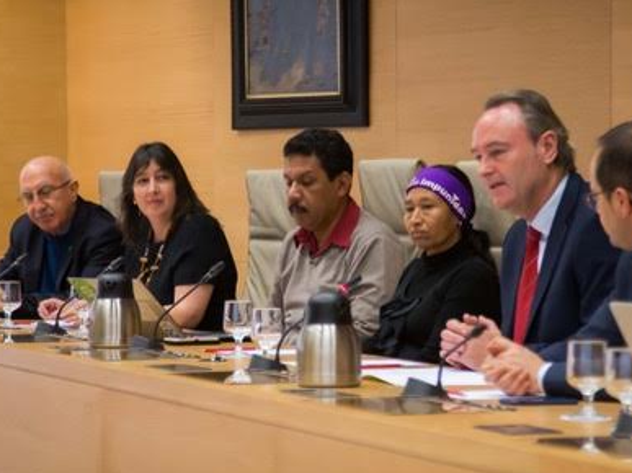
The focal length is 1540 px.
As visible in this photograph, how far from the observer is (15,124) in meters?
8.33

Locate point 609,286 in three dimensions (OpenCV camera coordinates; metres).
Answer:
(0.69, 0.12, 3.60)

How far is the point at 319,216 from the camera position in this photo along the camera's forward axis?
486 centimetres

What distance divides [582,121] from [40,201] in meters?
2.03

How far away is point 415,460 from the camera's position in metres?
2.51

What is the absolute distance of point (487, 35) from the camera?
20.0 feet

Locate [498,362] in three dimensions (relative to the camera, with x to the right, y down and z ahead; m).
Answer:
(0.36, 0.25, 3.04)

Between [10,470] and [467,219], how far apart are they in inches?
60.8

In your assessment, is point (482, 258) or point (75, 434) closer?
point (75, 434)

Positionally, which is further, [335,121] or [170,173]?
[335,121]

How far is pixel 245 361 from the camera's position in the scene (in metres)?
3.74

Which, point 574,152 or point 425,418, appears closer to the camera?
point 425,418

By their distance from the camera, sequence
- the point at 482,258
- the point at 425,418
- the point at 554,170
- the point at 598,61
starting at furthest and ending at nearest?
1. the point at 598,61
2. the point at 482,258
3. the point at 554,170
4. the point at 425,418

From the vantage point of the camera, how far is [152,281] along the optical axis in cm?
522

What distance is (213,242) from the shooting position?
17.0ft

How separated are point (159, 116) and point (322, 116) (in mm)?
1328

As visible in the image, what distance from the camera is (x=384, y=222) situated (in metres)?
5.30

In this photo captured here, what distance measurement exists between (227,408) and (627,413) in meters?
0.89

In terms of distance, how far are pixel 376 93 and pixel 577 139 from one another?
1.20m

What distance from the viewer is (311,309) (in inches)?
127

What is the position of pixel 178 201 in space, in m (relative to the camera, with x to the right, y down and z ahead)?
(-0.47, -0.12, 5.26)

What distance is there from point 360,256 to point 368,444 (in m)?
2.18

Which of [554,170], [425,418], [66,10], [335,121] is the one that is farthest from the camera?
[66,10]
